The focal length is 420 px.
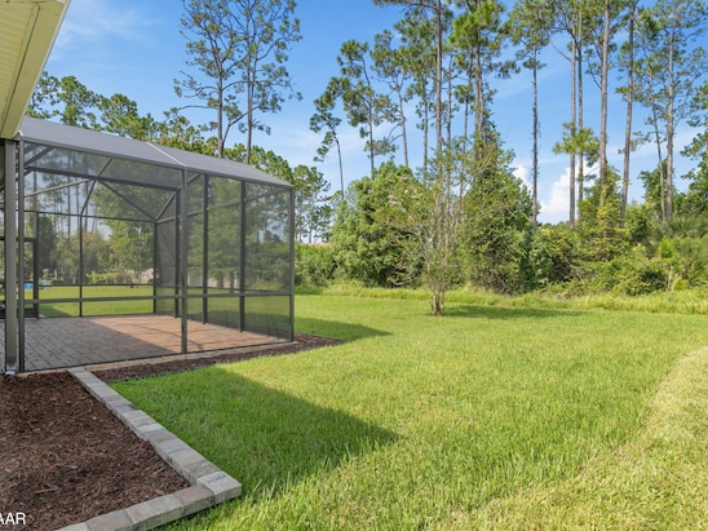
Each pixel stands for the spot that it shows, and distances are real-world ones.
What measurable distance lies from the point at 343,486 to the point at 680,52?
96.2ft

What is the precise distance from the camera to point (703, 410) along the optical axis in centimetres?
339

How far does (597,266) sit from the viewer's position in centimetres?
1305

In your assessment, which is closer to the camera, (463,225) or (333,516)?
(333,516)

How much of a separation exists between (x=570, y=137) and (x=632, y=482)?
55.6 ft

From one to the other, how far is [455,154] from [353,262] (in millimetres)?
7743

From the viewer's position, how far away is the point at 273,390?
12.5 feet

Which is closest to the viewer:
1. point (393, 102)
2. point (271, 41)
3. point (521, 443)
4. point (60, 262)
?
point (521, 443)

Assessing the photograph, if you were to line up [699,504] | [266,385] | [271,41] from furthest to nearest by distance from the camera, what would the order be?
1. [271,41]
2. [266,385]
3. [699,504]

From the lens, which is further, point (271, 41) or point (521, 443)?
point (271, 41)

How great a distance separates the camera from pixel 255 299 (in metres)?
6.74

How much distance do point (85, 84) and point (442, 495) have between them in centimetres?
2526

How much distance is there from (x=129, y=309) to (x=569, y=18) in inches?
814

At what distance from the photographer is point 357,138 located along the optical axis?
26587 mm

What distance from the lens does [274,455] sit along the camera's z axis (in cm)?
245

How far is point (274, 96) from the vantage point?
18276 mm

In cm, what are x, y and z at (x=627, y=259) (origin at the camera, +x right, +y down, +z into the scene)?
(796, -19, 1274)

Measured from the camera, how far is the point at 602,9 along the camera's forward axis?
1738 cm

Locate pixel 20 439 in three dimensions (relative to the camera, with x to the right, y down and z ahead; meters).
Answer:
(-2.09, 1.09, 2.54)

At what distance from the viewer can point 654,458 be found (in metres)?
2.54

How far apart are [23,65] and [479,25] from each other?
18.2 metres

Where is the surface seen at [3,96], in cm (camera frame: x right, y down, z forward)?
(-263, -127, 305)

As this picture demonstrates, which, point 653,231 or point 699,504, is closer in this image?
point 699,504
